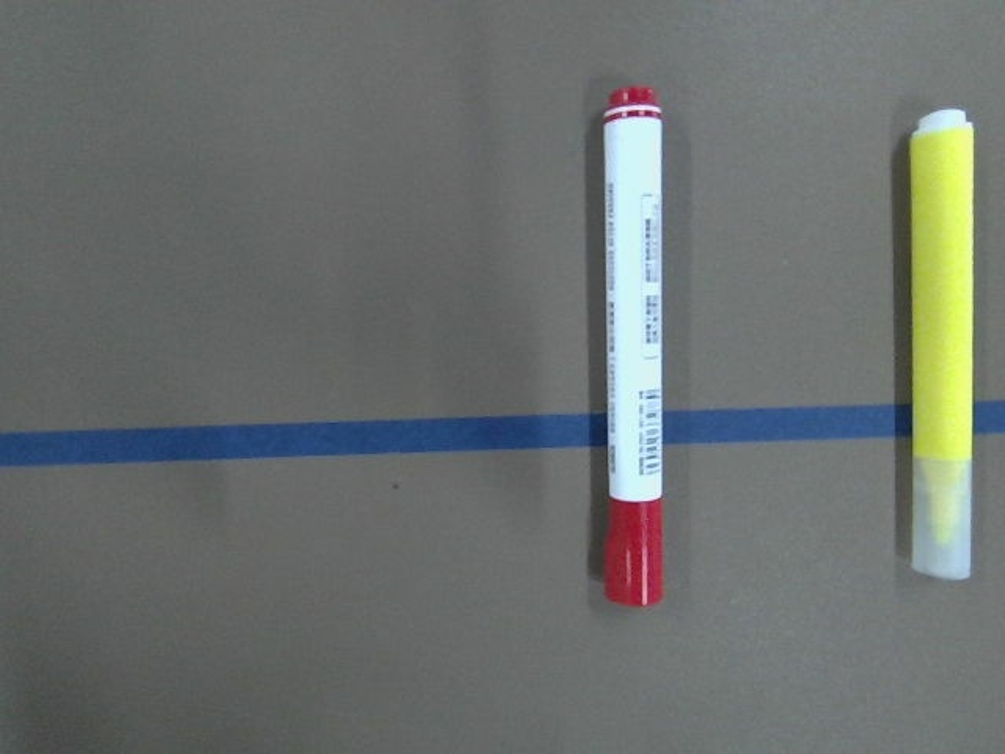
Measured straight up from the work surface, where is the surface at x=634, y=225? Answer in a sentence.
The surface at x=634, y=225 is 1.5cm above the work surface.
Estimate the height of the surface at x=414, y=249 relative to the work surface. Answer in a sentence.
Measured up from the work surface, the surface at x=414, y=249 is at 0.0cm.
